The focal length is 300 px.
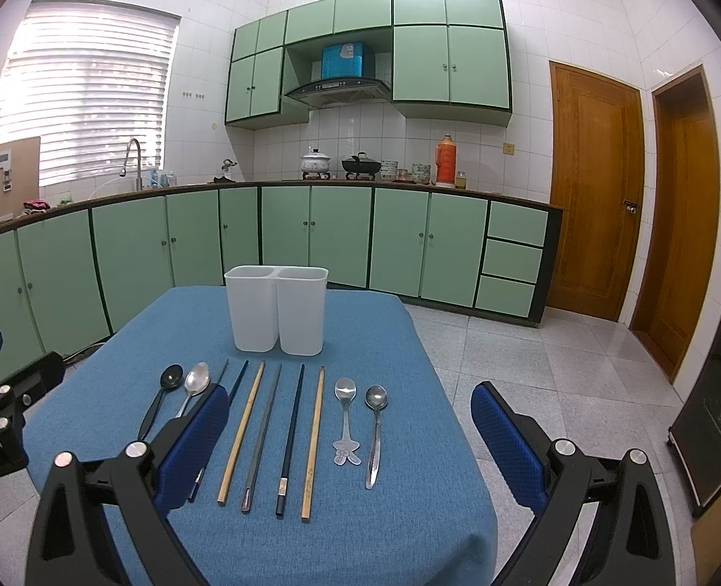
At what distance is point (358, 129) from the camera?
2260 mm

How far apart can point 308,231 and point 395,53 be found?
1.43m

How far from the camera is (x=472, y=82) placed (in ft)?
4.78

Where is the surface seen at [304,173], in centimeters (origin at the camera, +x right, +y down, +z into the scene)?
(-42.8, -93.6, 219.7)

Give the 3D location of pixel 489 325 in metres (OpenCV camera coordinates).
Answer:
(0.800, 0.197, 1.739)

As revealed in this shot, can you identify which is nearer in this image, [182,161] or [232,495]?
[232,495]

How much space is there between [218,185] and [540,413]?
86.73 inches

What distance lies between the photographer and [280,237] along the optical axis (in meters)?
2.22

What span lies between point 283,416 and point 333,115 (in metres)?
2.60

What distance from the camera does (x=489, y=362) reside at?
1354 mm

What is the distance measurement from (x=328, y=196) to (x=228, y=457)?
1911 mm

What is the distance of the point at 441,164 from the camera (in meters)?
1.69

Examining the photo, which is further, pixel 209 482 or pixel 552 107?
pixel 552 107

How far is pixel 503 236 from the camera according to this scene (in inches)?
63.88

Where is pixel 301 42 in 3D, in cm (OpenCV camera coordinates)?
(-43.8, -197.6, 173.6)

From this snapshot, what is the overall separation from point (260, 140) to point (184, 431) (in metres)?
3.12

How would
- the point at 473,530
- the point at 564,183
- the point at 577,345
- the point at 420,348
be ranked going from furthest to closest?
1. the point at 564,183
2. the point at 577,345
3. the point at 420,348
4. the point at 473,530

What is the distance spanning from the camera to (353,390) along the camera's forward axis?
359 mm

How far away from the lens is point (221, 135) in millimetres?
2215

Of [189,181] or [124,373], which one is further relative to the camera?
[189,181]

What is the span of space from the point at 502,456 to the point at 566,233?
2.45m

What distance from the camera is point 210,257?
5.982ft

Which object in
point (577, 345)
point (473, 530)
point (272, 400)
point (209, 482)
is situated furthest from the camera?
point (577, 345)
